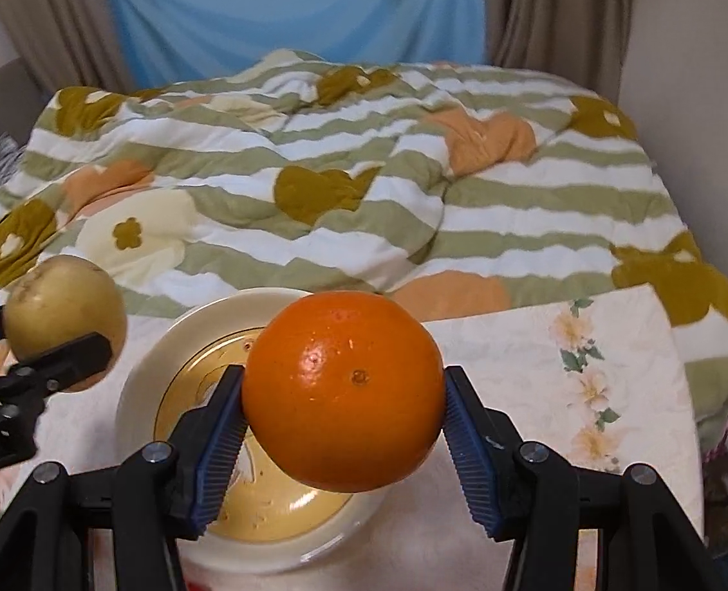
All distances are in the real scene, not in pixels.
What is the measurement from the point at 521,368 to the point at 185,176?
759mm

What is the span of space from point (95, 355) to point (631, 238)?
71.3cm

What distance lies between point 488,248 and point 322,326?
1.722ft

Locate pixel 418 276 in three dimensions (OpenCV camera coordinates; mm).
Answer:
(76, -27, 549)

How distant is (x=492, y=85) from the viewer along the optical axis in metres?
0.896

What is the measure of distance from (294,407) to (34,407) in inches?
4.20

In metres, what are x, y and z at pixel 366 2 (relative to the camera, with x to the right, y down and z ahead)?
(0.022, -0.964, 1.043)

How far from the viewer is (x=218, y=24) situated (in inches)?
42.93

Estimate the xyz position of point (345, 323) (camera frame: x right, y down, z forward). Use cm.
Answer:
(-0.5, 0.7, 9.8)

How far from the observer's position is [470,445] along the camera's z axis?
0.082 m

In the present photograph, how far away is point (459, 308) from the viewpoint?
0.467 meters

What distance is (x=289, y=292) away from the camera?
286 millimetres

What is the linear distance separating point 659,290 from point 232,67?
146.0cm

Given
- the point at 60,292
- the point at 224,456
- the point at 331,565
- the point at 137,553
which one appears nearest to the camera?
the point at 137,553

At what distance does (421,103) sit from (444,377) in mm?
839

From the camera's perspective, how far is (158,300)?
0.577m

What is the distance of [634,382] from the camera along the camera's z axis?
244 millimetres

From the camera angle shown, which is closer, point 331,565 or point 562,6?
point 331,565

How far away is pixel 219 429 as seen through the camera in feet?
0.269

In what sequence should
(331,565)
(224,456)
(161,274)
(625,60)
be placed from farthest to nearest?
(625,60)
(161,274)
(331,565)
(224,456)

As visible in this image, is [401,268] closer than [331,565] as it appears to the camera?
No

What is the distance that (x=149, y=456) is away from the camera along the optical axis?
68 millimetres

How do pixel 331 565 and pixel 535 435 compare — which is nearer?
pixel 331 565
